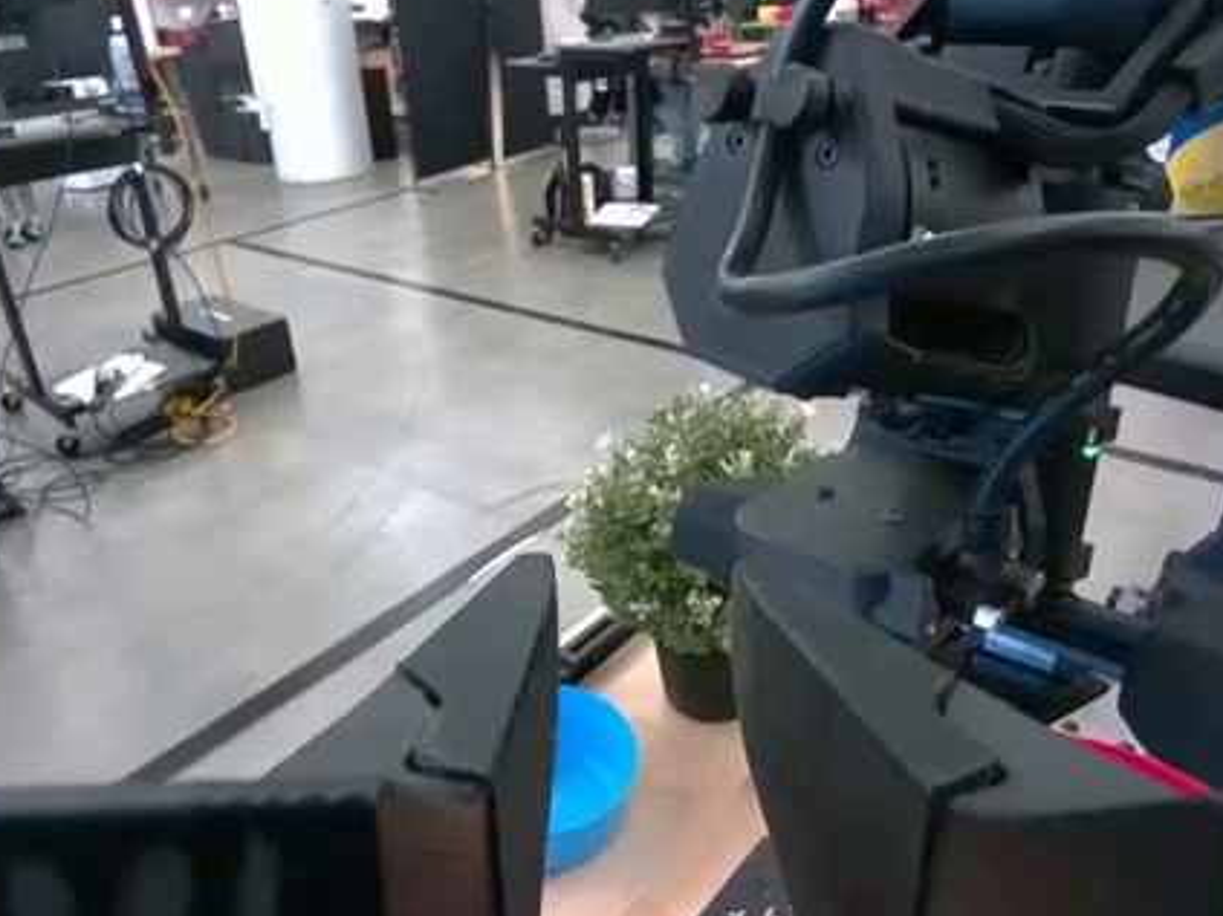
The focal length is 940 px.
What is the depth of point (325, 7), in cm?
534.4
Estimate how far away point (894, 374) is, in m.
0.22
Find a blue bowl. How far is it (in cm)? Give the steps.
Location: (597, 741)
Endpoints: (589, 860), (602, 701)
Size in pixels = √((602 - 589)² + (860 - 701)²) = 160 px
True size ≈ 9.4 cm
Depth = focal length · true size / size in pixels = 940 · 9.4 / 160 = 55.2 cm
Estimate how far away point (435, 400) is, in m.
3.20
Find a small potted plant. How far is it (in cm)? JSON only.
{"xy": [718, 437], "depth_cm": 54.6}
